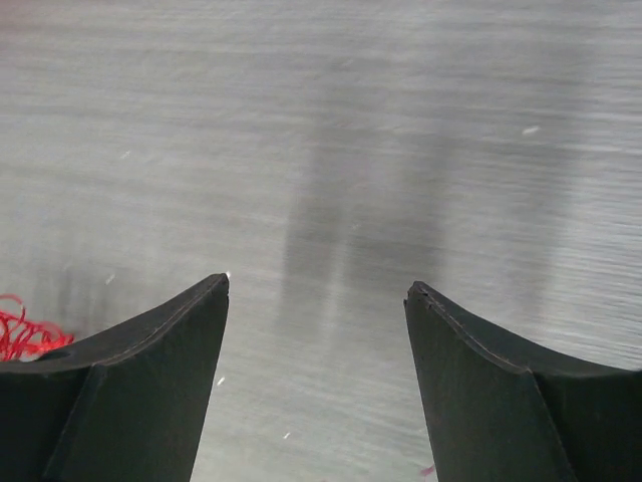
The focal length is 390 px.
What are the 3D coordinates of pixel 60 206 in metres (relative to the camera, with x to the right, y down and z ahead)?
(-0.168, -0.022, 0.249)

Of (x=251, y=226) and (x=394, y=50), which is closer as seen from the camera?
(x=394, y=50)

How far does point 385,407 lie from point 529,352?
14.4 centimetres

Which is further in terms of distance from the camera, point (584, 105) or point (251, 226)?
point (251, 226)

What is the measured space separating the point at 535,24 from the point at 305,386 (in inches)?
8.27

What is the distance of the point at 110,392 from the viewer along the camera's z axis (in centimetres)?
6.8

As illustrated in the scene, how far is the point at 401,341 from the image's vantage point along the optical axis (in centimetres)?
20.2

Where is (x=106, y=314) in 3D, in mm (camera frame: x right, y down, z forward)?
(-137, 47, 248)

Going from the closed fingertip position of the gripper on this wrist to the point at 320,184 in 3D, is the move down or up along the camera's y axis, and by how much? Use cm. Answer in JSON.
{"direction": "up", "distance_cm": 4.7}

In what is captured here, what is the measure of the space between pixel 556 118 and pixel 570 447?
0.16 m

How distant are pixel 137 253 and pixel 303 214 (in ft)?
0.35

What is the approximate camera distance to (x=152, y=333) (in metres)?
0.09

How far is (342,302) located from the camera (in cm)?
20.8

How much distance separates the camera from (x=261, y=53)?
0.676ft

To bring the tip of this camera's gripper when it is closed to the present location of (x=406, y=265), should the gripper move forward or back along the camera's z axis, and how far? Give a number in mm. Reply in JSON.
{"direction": "forward", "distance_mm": 48}

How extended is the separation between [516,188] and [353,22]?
0.369ft

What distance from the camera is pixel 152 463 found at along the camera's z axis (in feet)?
0.28

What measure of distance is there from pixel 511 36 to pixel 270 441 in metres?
0.24

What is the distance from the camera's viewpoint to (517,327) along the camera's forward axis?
18.7 centimetres

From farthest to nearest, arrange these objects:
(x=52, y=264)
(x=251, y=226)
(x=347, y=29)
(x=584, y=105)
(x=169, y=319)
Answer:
1. (x=52, y=264)
2. (x=251, y=226)
3. (x=347, y=29)
4. (x=584, y=105)
5. (x=169, y=319)

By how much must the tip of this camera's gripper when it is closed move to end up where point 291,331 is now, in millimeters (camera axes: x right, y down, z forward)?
(-14, 32, 67)

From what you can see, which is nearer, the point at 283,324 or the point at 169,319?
the point at 169,319

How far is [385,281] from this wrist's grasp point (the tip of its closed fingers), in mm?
62

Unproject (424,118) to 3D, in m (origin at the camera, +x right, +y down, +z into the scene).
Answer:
(0.049, -0.058, 0.189)

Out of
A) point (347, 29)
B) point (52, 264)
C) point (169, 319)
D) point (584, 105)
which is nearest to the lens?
point (169, 319)

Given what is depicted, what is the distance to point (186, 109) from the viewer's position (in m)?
0.22

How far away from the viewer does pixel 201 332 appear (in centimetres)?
11.8
